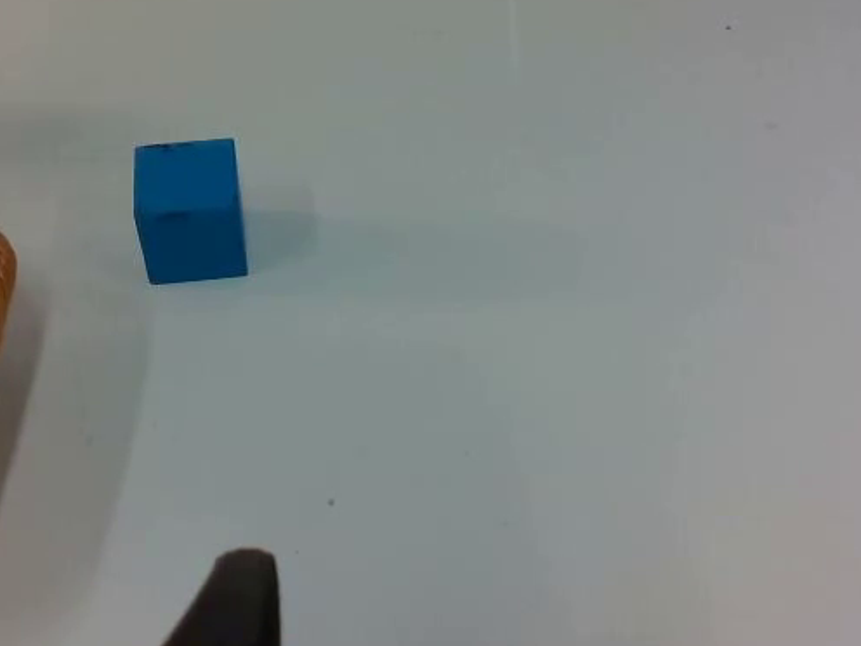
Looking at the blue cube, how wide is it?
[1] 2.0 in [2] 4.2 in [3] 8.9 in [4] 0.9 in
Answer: 1
